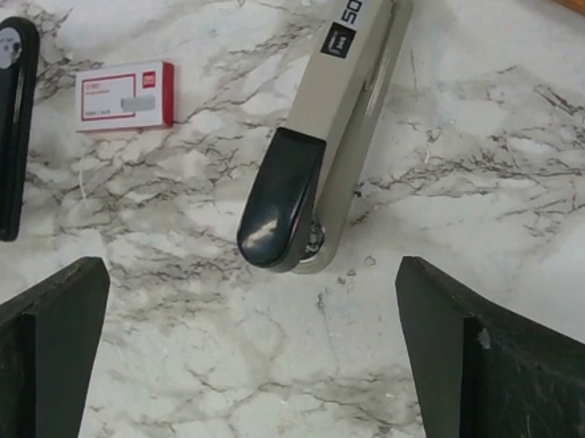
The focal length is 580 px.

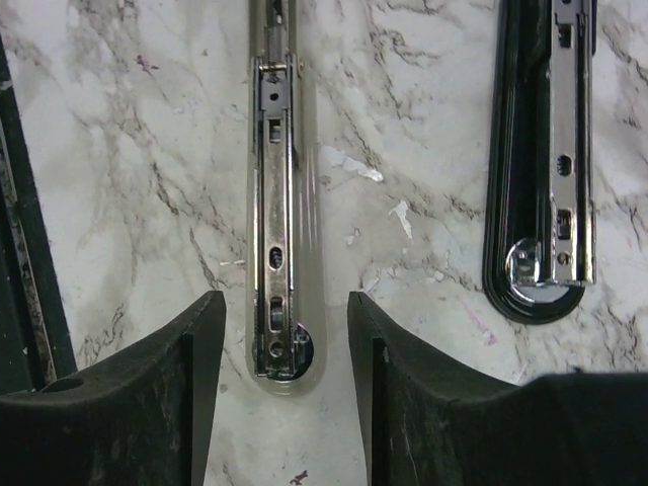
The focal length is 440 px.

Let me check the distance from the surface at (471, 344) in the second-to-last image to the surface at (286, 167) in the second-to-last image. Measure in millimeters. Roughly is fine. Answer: 171 millimetres.
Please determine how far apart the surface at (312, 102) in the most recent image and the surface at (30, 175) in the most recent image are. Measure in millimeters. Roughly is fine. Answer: 156 millimetres.
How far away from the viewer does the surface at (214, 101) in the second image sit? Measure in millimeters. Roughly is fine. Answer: 222 millimetres.
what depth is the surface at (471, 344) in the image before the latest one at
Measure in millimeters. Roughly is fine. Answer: 96 millimetres.
